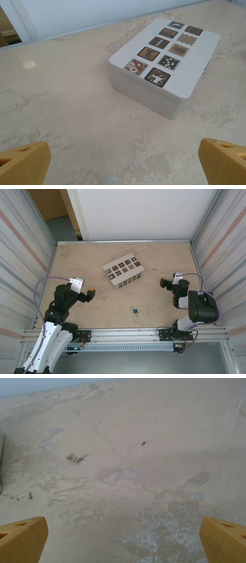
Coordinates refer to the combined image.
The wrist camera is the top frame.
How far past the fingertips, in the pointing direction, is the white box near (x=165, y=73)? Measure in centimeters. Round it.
approx. 21 centimeters

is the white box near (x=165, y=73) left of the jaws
no

